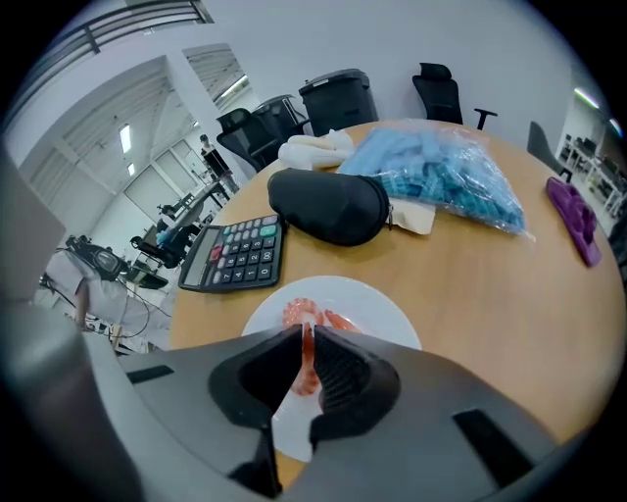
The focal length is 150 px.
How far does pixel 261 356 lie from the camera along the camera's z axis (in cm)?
6.4

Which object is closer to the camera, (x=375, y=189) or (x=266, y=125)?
(x=375, y=189)

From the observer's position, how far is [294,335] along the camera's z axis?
0.10 metres

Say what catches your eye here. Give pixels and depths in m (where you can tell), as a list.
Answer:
- plate (387, 306): 0.101 m
- purple cloth (575, 218)
- blue bag (442, 176)
- shrimp (306, 363)
- calculator (232, 254): 0.183 m
- black pouch (328, 206): 0.120 m

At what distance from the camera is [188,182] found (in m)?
3.75

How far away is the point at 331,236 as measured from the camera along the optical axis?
0.13 metres

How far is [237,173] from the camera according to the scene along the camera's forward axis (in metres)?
1.84

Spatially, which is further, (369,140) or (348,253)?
(369,140)

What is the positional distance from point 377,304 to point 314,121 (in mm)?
1540

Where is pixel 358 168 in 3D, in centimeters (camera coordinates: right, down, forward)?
(6.1, -11.1, 17.1)

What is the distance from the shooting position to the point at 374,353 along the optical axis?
6.5 centimetres

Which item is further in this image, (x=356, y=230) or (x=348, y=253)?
(x=348, y=253)

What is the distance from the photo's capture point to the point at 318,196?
4.99 inches

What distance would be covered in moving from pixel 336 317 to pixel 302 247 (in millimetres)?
93

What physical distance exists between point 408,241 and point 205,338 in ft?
0.86

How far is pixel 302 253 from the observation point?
17.3cm

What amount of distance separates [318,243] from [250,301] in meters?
0.10

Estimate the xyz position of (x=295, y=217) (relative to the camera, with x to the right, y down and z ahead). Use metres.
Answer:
(-0.017, -0.040, 0.157)
